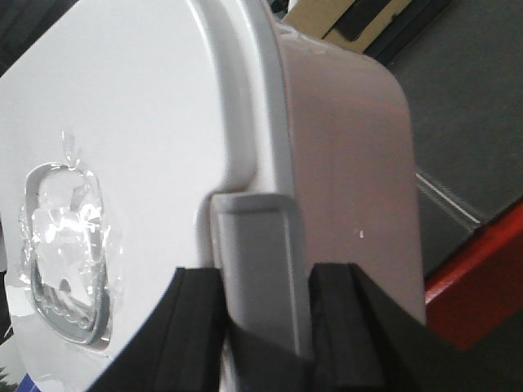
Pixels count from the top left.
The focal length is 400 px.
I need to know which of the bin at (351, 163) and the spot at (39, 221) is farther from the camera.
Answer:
The spot at (39, 221).
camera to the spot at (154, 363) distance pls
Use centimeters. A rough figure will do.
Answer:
~7 centimetres.
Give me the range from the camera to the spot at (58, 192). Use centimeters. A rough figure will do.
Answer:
~18 centimetres.
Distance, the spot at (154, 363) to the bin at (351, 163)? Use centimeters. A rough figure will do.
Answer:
~10 centimetres.
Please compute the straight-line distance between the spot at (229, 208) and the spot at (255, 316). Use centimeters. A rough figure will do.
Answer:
~3 centimetres.
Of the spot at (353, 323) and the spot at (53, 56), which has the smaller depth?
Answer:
The spot at (353, 323).
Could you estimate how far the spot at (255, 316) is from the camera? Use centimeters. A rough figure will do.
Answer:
~10 centimetres.
